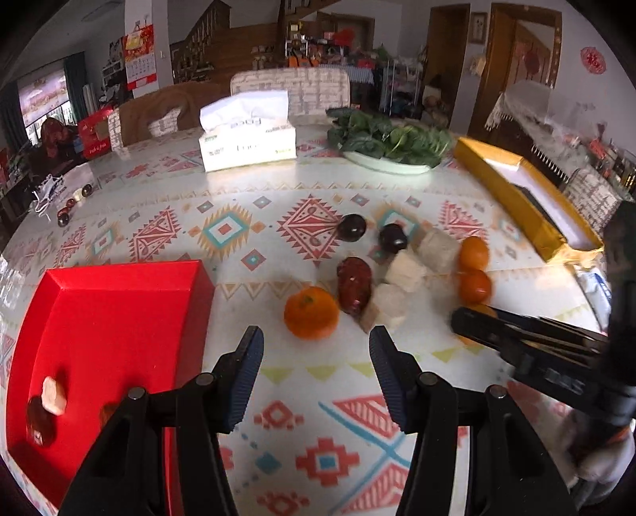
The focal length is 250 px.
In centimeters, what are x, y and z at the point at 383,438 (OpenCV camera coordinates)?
(4.2, 10.7, 12.2)

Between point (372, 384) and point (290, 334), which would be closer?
point (372, 384)

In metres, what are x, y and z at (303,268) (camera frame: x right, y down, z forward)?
(-0.011, 0.001, 0.209)

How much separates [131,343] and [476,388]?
0.895 feet

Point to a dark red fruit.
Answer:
(38, 421)

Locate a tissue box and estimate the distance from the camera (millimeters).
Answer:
(249, 135), 295 millimeters

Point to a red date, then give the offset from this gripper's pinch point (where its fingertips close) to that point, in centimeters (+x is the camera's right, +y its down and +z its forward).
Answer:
[353,284], offset (2.6, -2.3, 3.8)

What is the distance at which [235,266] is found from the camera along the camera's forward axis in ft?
0.683

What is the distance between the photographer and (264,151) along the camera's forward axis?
319mm

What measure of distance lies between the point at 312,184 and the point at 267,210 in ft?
0.248

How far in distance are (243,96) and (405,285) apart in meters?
0.335

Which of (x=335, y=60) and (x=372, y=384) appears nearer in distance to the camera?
(x=372, y=384)

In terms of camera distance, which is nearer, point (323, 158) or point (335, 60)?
point (323, 158)

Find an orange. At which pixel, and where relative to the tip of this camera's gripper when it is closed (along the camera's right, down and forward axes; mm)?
[310,312], offset (-4, -7, 19)

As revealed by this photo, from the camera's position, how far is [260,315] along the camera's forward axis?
179mm

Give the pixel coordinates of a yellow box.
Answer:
(524, 199)

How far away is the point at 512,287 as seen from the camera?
200 mm

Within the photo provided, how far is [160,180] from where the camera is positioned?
32.1 cm

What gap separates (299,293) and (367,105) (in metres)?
4.042

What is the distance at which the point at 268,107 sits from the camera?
30.1cm

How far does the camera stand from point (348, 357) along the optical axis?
15.9 centimetres

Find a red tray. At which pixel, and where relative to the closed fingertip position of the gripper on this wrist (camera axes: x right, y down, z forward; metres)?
[119, 302], offset (-0.184, -0.002, 0.041)

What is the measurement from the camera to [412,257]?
0.588 feet
